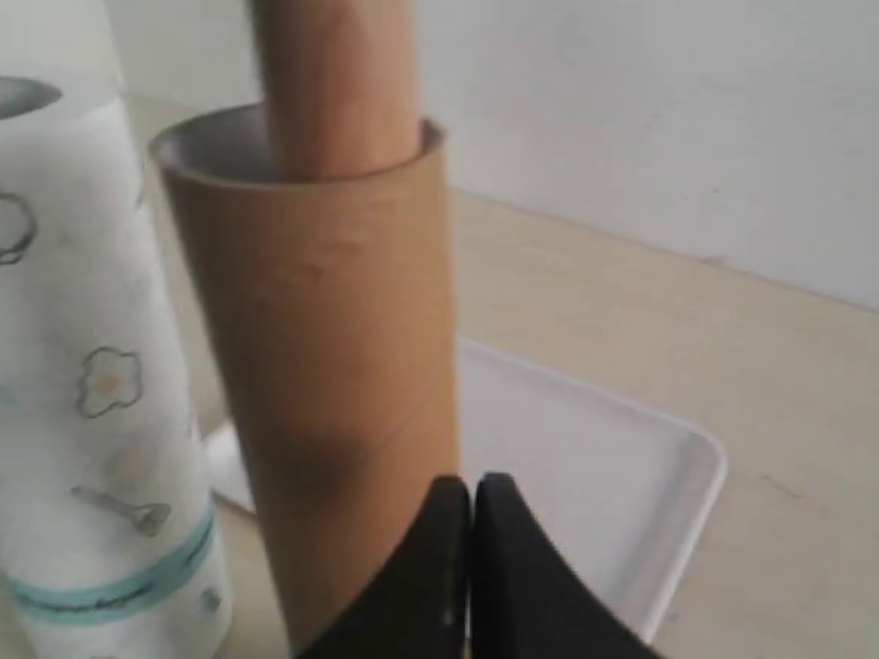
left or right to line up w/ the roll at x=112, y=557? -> left
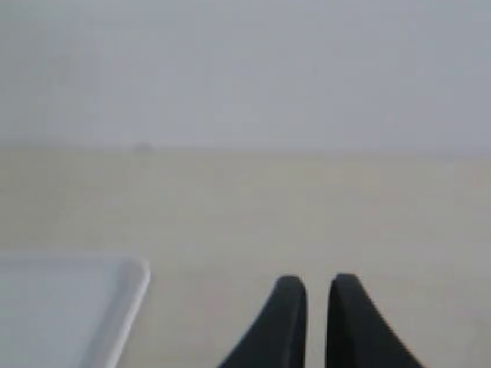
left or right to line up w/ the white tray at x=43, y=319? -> left
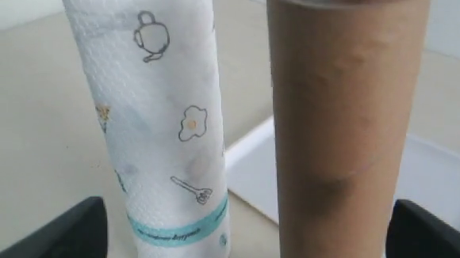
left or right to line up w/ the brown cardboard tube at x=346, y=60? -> right
